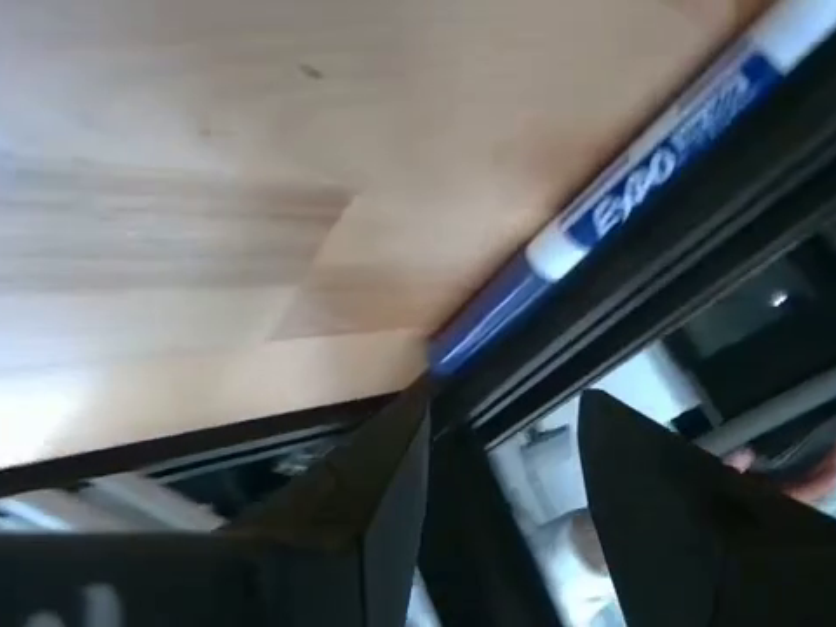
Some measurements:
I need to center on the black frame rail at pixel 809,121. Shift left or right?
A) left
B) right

B

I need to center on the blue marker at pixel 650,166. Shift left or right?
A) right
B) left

A

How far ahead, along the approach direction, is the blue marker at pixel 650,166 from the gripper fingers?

19 mm

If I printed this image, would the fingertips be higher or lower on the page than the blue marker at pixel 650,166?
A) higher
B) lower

B

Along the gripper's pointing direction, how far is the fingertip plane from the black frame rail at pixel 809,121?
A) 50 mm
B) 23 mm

B

